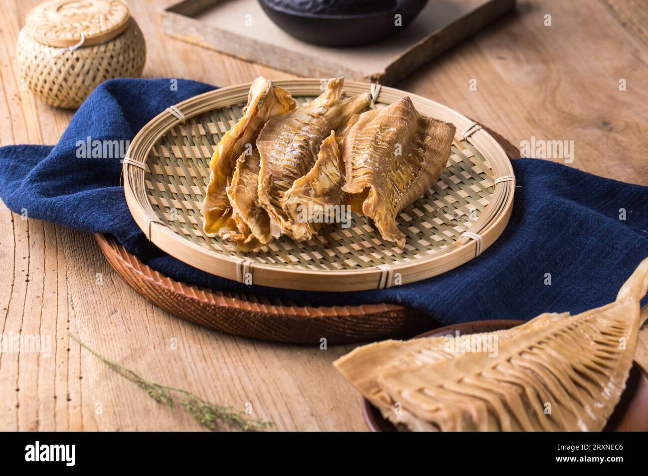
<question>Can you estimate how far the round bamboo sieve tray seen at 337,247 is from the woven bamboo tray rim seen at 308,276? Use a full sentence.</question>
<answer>Between the woven bamboo tray rim seen at 308,276 and the round bamboo sieve tray seen at 337,247, the distance is 0.067 metres.</answer>
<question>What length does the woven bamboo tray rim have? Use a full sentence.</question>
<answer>The real-world length of the woven bamboo tray rim comes to approximately 0.291 metres.</answer>
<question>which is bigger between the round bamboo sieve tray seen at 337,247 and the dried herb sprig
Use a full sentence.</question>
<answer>Size-wise, of the round bamboo sieve tray seen at 337,247 and the dried herb sprig, the bigger one is the round bamboo sieve tray.</answer>
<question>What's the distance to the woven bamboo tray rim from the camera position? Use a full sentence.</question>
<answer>From where the picture was taken, the woven bamboo tray rim is about 0.728 metres away.</answer>
